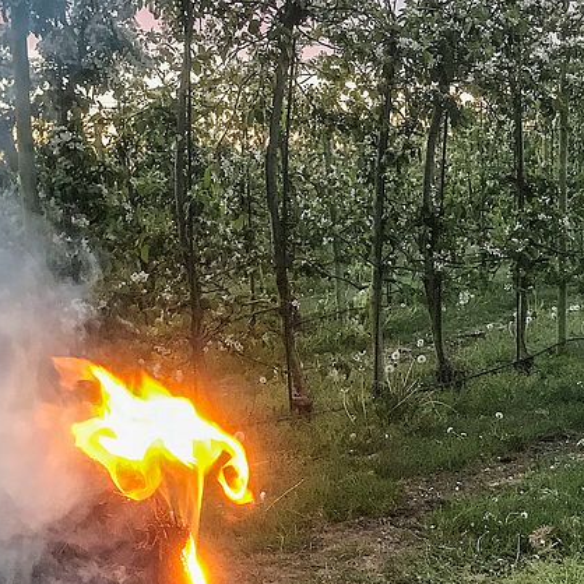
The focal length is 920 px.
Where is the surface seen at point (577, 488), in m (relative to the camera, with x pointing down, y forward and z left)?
(1.28, 5.88, -1.86)

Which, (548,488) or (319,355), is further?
(319,355)

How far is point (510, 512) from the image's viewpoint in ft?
18.3

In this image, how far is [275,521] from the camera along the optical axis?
573 cm

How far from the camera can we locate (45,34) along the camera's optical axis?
13.7 feet

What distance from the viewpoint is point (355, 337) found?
9.94 metres

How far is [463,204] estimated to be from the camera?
831 cm

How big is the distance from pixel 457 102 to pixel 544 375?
2747 millimetres

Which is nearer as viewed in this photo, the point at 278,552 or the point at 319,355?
the point at 278,552

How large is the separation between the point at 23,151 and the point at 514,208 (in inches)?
229

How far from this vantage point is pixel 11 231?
3.79m

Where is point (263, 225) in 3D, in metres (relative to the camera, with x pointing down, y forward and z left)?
(-0.61, 8.55, 0.26)

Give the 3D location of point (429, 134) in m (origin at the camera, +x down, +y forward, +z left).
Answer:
(-1.36, 7.99, -1.20)

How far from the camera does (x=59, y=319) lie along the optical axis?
400 cm

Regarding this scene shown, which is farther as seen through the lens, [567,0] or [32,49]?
[567,0]

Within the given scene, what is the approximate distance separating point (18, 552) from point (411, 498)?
391 cm

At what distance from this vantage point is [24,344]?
10.9ft

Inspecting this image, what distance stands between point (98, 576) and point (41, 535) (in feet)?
0.69

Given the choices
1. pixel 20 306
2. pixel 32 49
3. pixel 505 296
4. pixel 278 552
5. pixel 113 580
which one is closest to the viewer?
pixel 113 580

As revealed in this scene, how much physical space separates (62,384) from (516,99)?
615 cm

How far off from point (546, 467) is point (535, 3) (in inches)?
169

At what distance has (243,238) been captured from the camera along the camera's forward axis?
7625 mm

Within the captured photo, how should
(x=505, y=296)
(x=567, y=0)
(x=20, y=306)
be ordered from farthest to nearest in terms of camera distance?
1. (x=505, y=296)
2. (x=567, y=0)
3. (x=20, y=306)
